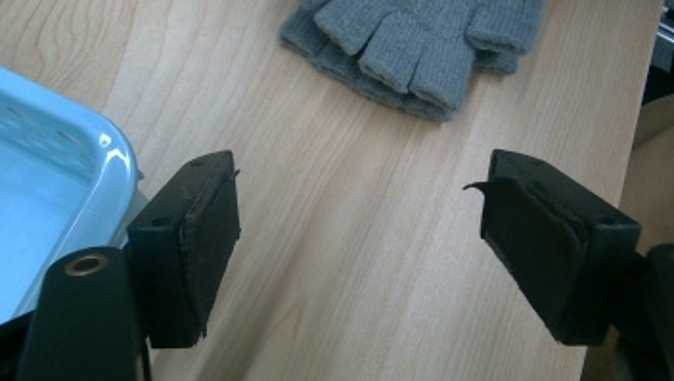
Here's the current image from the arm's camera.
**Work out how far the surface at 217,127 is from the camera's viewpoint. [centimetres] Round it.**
about 19 cm

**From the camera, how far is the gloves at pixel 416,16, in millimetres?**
about 209 mm

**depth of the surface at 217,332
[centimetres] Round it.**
about 17 cm

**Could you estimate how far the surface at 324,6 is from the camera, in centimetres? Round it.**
about 19 cm

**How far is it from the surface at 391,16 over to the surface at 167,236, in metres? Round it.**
about 0.17 m

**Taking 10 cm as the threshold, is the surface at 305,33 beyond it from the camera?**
yes

